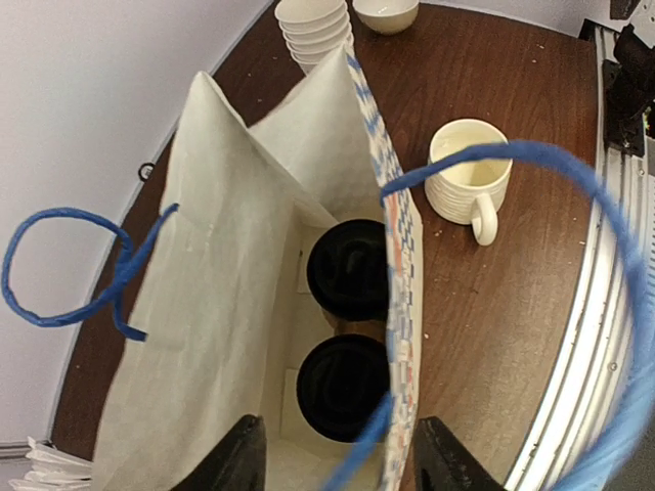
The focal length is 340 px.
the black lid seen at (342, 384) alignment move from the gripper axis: 0.2 cm right and 10.7 cm down
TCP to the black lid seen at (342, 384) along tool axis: 12.6 cm
